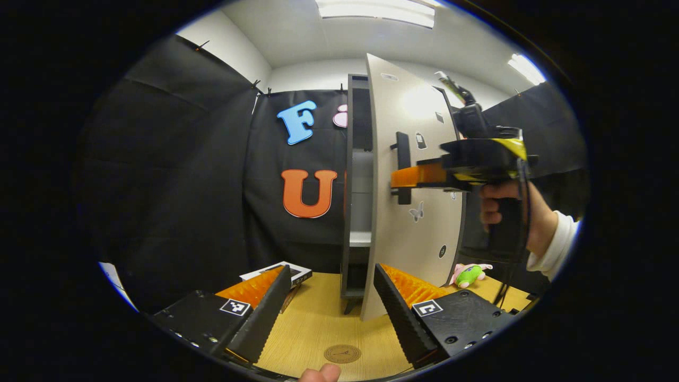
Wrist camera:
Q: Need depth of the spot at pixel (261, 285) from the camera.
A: About 0.099 meters from the camera.
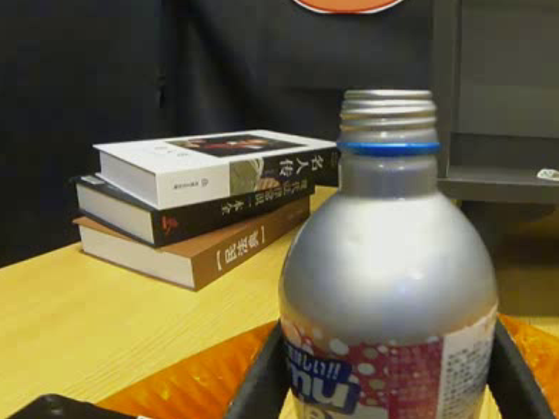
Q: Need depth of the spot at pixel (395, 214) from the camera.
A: About 0.107 meters from the camera.
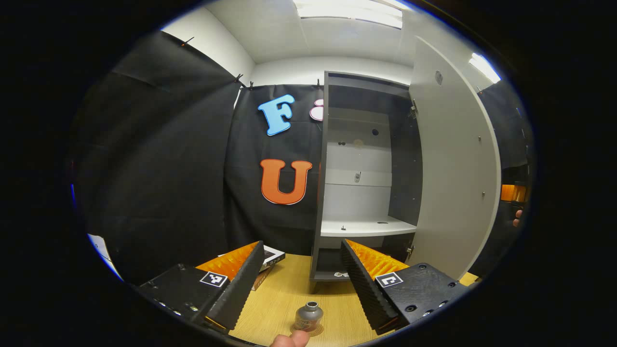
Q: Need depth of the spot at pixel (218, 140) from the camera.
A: About 0.816 meters from the camera.
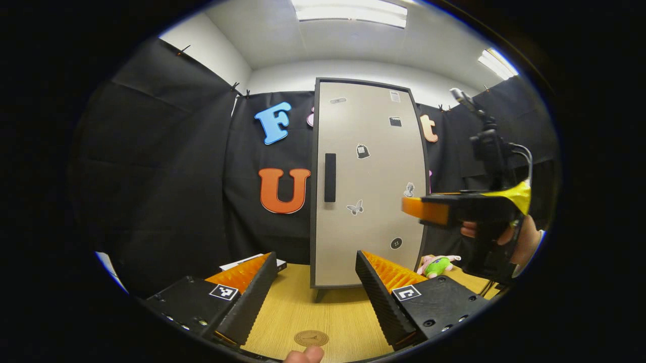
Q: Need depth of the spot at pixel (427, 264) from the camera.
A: About 0.533 meters from the camera.
